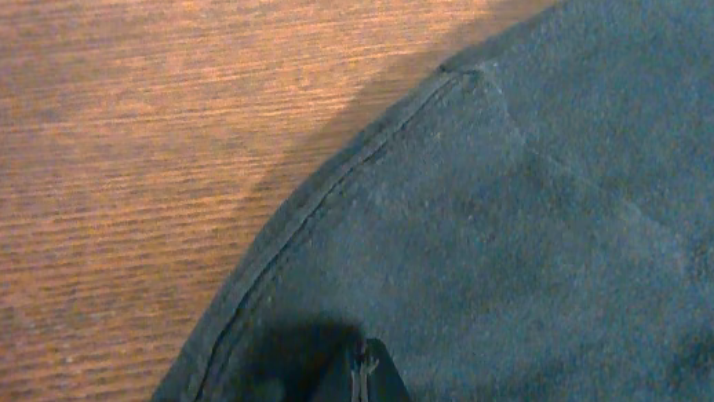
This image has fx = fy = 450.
[request] what is distance of point (268, 322) to the camera
[reply] about 102 mm
[request] what is distance of point (250, 391) to the camera
[reply] about 99 mm
[request] what is distance of point (185, 274) to the camera
[reply] about 106 mm
[request] what is distance of point (498, 113) to the camera
[reply] about 122 mm
[request] what is distance of point (246, 296) to the camera
[reply] about 104 mm
[request] what is distance of point (687, 17) to the camera
[reply] about 134 mm
[request] Between point (185, 274) and point (86, 14), how far is it?
[reply] about 80 mm
[request] Can you tell how far point (86, 14) is from the camera?
[reply] about 125 mm
